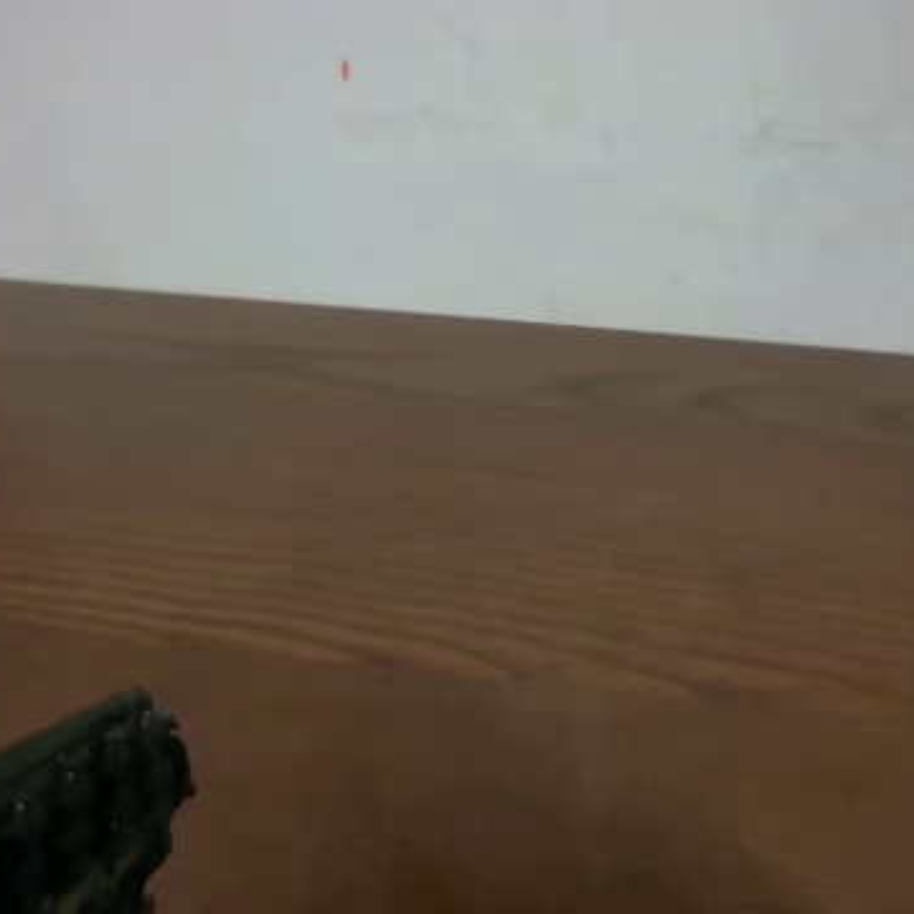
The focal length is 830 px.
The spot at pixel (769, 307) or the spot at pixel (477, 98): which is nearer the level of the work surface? the spot at pixel (769, 307)
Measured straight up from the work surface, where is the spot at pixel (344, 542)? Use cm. 0.0 centimeters
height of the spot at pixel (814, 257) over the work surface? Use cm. 5.6 centimeters
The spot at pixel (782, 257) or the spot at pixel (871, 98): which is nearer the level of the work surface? the spot at pixel (782, 257)
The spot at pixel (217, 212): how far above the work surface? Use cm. 5.9 centimeters
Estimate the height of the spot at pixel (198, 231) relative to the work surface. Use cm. 4.4 centimeters
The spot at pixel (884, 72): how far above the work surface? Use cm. 17.7 centimeters
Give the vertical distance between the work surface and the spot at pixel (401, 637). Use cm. 0.0 centimeters
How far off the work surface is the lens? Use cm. 23.9 centimeters
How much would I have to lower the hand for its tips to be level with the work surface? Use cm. 16.0 centimeters
